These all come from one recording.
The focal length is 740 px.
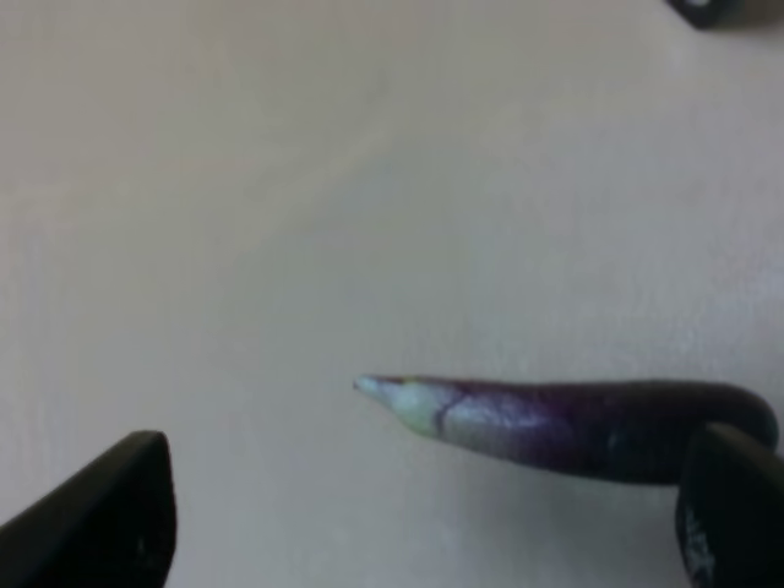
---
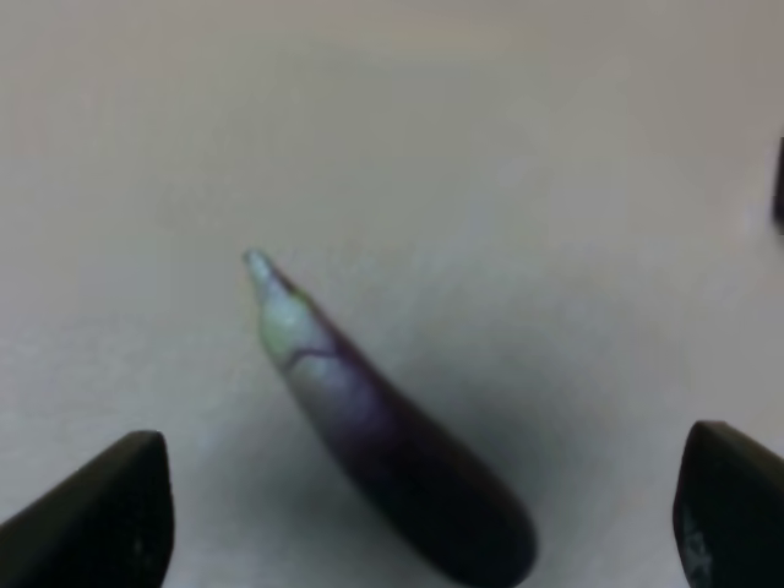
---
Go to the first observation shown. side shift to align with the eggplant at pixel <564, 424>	2.3 inches right
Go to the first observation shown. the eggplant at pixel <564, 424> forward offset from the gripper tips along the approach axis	5.2 inches
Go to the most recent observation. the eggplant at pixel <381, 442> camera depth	9.8 inches
